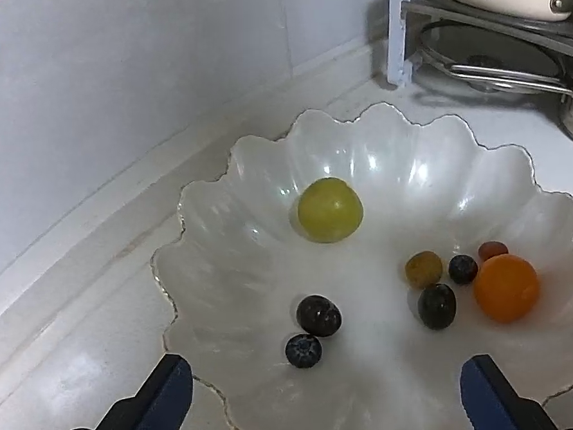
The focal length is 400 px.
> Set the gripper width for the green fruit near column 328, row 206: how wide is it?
1.8 in
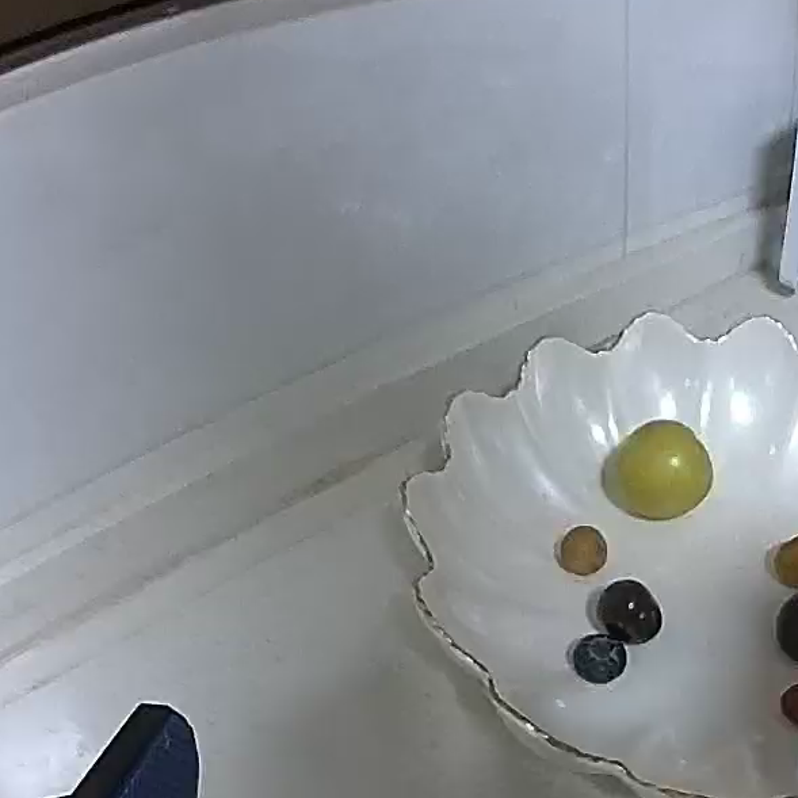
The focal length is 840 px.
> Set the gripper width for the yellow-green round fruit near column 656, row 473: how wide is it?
1.9 in
